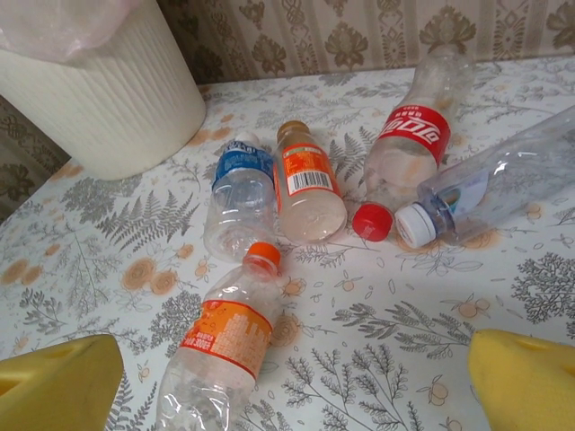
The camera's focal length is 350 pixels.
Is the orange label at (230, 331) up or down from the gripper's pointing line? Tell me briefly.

Go down.

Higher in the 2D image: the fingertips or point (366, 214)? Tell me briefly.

Point (366, 214) is higher in the 2D image.

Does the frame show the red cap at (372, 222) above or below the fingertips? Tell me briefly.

In the frame, the red cap at (372, 222) is above the fingertips.

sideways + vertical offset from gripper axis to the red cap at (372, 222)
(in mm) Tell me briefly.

Move the gripper 64 mm right and 48 mm down.

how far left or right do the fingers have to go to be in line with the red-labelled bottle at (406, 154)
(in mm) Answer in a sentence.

The sideways correction needed to align the end effector with the red-labelled bottle at (406, 154) is 98 mm right.

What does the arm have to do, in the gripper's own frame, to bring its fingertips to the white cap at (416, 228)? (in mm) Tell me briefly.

Shift 94 mm right, 47 mm down and 161 mm forward.

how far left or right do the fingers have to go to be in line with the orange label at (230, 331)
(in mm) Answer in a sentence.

The sideways correction needed to align the end effector with the orange label at (230, 331) is 41 mm left.

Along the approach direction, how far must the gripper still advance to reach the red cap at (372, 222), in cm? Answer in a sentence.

For the fingertips to be even with the red cap at (372, 222), the arm must advance 17.3 cm.

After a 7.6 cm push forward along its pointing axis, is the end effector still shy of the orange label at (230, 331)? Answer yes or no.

yes

